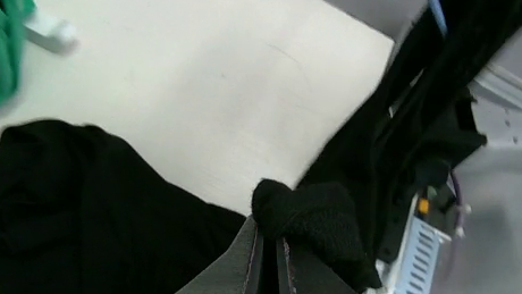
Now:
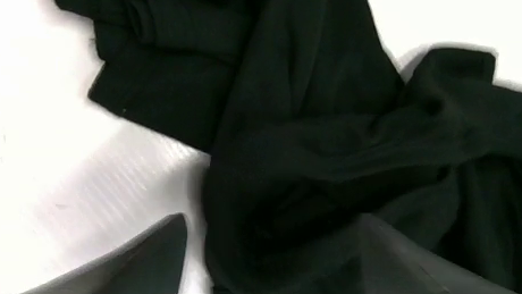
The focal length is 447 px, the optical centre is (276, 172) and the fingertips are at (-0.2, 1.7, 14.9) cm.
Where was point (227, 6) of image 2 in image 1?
[59, 209]
